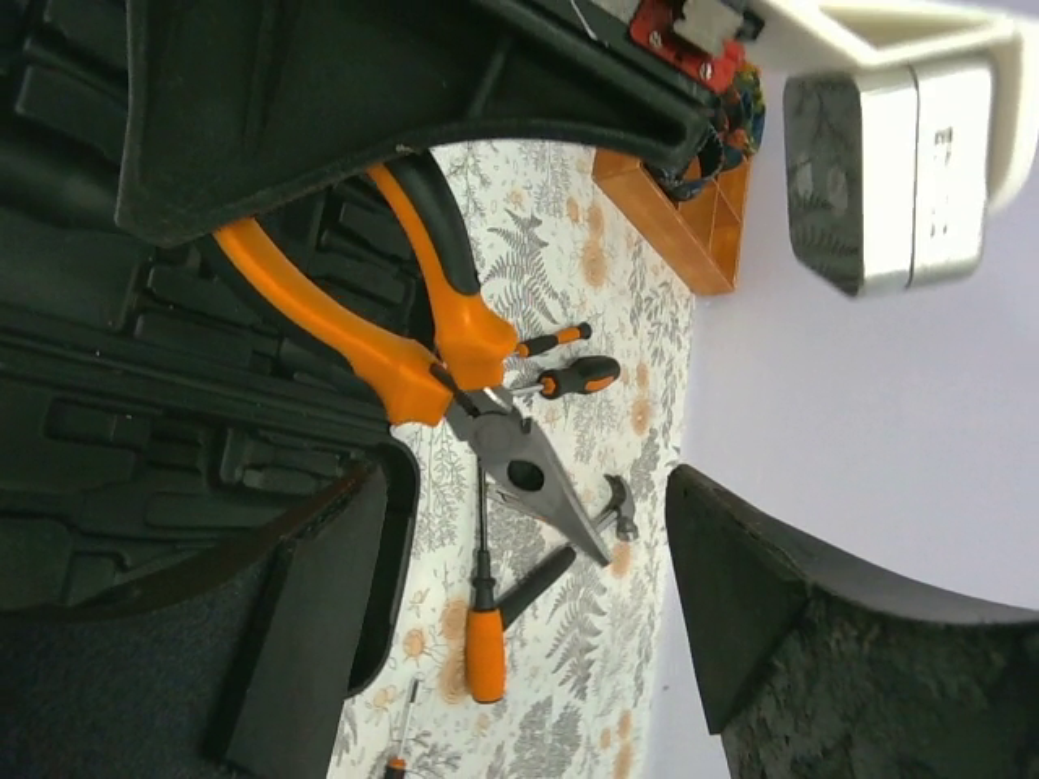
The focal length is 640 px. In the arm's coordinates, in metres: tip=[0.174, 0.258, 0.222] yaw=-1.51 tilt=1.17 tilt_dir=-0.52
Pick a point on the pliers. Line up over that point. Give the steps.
Pliers: at (424, 388)
Going straight down, the gripper lands at: (156, 442)
Error right in the picture ≈ -0.007 m, ignoring height (the point only appears right of the landing spot because of the viewpoint)
Error up in the picture ≈ 0.020 m
Picture right, in the arm's axes = (cos(yaw), sin(yaw)) = (cos(-1.51), sin(-1.51)) = (0.061, -0.998)
Picture up, in the arm's axes = (-sin(yaw), cos(yaw)) = (0.998, 0.061)
Move = error right × picture right + error up × picture up = -0.007 × (0.061, -0.998) + 0.020 × (0.998, 0.061) = (0.020, 0.008) m
New position = tip + move = (0.174, 0.258) + (0.020, 0.008) = (0.194, 0.266) m
Distance to move = √(0.020² + 0.008²) = 0.022 m
Already lined up (within 0.02 m)? 0.022 ≥ 0.02, so no
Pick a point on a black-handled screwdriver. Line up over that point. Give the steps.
Black-handled screwdriver: at (590, 374)
Going straight down, the gripper lands at: (156, 442)
Error right in the picture ≈ 0.338 m
Error up in the picture ≈ 0.040 m
Picture right, in the arm's axes = (cos(yaw), sin(yaw)) = (cos(-1.51), sin(-1.51)) = (0.061, -0.998)
Picture up, in the arm's axes = (-sin(yaw), cos(yaw)) = (0.998, 0.061)
Move = error right × picture right + error up × picture up = 0.338 × (0.061, -0.998) + 0.040 × (0.998, 0.061) = (0.061, -0.335) m
New position = tip + move = (0.174, 0.258) + (0.061, -0.335) = (0.235, -0.077) m
Distance to move = √(0.061² + (-0.335)²) = 0.341 m
Already lined up (within 0.02 m)? 0.341 ≥ 0.02, so no
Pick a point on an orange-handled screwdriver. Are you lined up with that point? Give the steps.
Orange-handled screwdriver: at (531, 348)
Going straight down, the gripper lands at: (156, 442)
Error right in the picture ≈ 0.280 m
Error up in the picture ≈ 0.058 m
Picture right, in the arm's axes = (cos(yaw), sin(yaw)) = (cos(-1.51), sin(-1.51)) = (0.061, -0.998)
Picture up, in the arm's axes = (-sin(yaw), cos(yaw)) = (0.998, 0.061)
Move = error right × picture right + error up × picture up = 0.280 × (0.061, -0.998) + 0.058 × (0.998, 0.061) = (0.075, -0.276) m
New position = tip + move = (0.174, 0.258) + (0.075, -0.276) = (0.249, -0.018) m
Distance to move = √(0.075² + (-0.276)²) = 0.286 m
Lined up (within 0.02 m)? 0.286 ≥ 0.02, so no
